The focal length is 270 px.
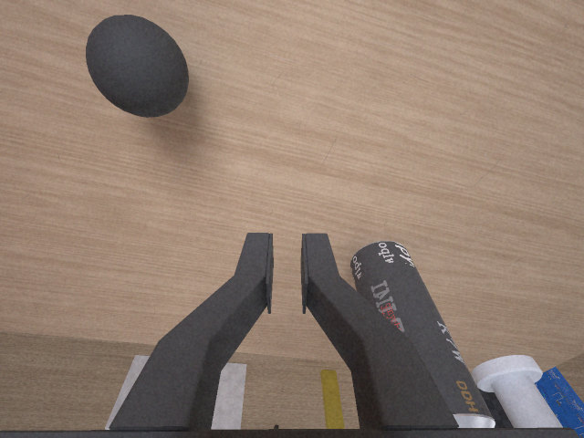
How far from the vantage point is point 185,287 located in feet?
0.881

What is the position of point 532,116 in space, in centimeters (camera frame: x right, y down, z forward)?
(15.4, -6.6, 17.0)

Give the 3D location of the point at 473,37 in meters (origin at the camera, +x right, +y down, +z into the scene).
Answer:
(0.097, -0.097, 0.142)

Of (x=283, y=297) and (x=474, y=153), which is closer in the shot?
(x=474, y=153)

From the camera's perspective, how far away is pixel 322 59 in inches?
5.78

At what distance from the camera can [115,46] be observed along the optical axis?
0.107 metres

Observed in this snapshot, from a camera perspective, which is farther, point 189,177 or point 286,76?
point 189,177

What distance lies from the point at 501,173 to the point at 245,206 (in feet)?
0.633

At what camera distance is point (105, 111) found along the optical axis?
16.1cm

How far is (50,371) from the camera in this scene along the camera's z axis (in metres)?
1.971

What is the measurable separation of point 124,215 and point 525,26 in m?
0.282

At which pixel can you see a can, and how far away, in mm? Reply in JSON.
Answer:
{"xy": [422, 323], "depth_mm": 169}

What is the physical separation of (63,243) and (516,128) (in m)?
0.355

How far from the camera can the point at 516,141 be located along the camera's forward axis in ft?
0.592

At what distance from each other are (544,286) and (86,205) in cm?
44.4

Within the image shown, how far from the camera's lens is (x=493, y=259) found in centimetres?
25.5

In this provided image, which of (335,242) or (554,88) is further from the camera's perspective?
(335,242)

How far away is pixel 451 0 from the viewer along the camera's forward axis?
132 mm

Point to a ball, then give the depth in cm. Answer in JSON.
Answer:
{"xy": [137, 66], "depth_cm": 11.1}
